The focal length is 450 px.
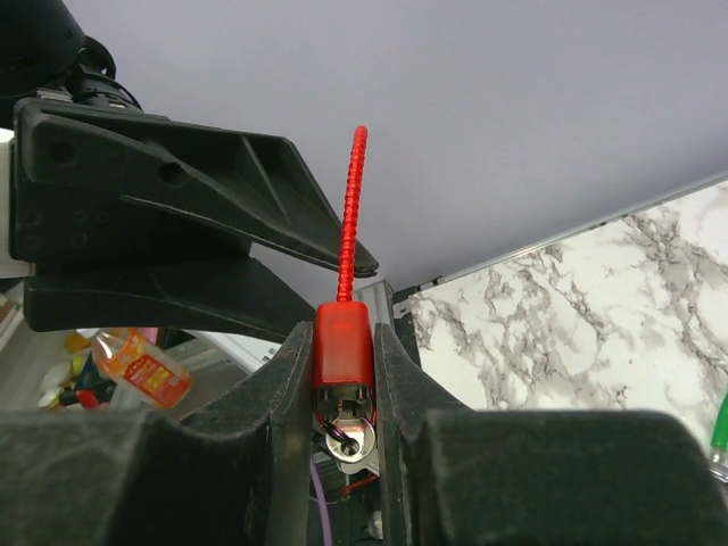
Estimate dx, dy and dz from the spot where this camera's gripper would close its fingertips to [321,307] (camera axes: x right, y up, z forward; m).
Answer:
(-0.008, 0.009, -0.007)

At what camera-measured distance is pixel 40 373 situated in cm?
221.7

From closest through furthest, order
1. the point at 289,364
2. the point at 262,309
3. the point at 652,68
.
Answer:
the point at 289,364, the point at 262,309, the point at 652,68

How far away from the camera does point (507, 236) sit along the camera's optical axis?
0.71 meters

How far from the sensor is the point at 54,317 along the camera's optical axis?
168 mm

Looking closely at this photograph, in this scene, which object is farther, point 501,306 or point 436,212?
point 436,212

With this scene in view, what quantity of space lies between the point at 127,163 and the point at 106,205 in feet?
0.10

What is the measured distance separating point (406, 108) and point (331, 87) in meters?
0.10

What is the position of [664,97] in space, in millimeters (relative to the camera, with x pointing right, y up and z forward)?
(391, 234, 579)

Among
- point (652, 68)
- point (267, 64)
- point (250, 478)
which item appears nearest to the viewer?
point (250, 478)

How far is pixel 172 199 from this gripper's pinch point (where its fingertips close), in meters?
0.08

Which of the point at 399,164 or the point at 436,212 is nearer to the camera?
the point at 399,164

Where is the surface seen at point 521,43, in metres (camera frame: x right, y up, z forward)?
(0.183, 0.275, 0.525)

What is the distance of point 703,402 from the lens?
0.44 meters

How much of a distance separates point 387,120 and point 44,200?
1.567ft

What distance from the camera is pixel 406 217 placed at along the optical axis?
68.0cm

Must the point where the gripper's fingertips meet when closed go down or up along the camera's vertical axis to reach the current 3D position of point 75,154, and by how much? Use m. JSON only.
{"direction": "up", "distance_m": 0.058}

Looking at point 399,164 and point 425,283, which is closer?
point 399,164

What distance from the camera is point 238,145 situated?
19.0 centimetres

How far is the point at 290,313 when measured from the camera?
0.655 feet

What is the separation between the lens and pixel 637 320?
1.727 feet

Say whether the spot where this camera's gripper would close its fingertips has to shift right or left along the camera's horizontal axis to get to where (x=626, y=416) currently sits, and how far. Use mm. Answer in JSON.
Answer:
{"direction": "right", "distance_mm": 26}

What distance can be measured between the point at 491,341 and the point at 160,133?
0.51m

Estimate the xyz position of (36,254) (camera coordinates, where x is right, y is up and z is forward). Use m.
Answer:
(-0.122, 0.008, 0.163)

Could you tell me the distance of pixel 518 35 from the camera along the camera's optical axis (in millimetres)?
519

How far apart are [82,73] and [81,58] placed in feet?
0.05

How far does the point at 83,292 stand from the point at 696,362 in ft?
1.81
